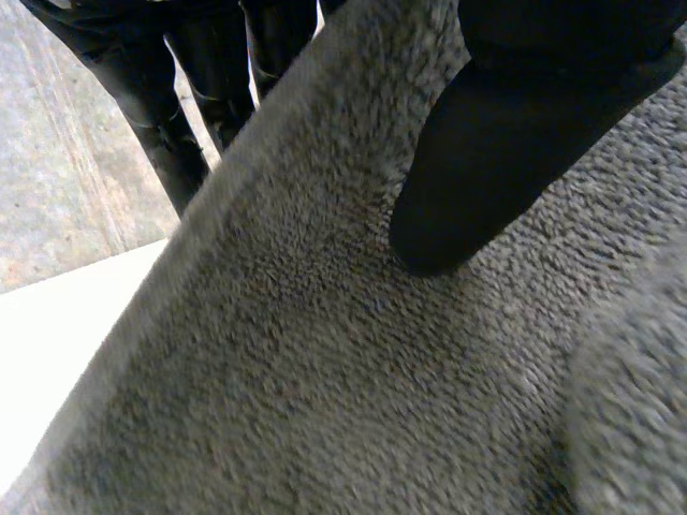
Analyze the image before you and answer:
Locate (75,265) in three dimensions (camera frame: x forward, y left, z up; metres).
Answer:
(0.493, 0.317, -0.005)

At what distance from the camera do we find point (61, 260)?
19.05 inches

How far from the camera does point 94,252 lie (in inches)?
19.86

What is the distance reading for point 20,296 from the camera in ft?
1.400

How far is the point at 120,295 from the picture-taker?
389 mm

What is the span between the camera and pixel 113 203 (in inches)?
20.11

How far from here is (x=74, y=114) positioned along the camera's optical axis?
473mm

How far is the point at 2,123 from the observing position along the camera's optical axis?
435 mm

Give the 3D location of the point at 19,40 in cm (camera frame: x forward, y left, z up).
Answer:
(43.5, 33.7, 23.0)

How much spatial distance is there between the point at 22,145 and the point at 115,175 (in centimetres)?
9.3

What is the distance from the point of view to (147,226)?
1.769ft

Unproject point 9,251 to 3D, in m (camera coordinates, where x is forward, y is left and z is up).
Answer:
(0.452, 0.364, 0.010)

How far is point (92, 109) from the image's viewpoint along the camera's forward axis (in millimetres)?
484
